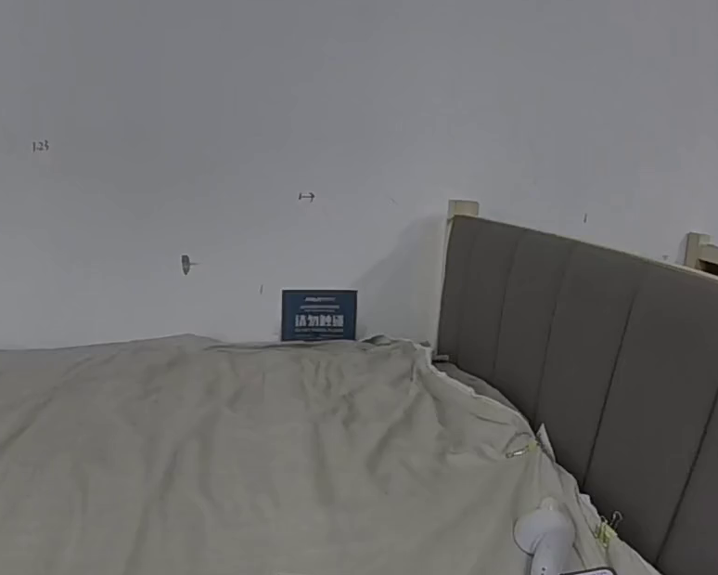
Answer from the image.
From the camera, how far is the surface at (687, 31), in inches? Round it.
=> It's roughly 51 in from the lens.
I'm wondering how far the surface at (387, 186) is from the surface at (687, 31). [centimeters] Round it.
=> About 108 cm apart.
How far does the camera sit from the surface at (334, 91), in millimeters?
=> Roughly 1139 mm.
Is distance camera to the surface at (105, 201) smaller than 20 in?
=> Nope
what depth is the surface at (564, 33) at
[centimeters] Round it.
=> 122 cm from the camera.
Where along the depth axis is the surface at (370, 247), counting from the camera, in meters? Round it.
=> That's 1.23 m.
